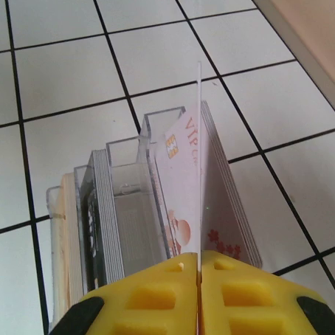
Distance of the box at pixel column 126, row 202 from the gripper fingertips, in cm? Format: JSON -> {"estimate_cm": 7.9}
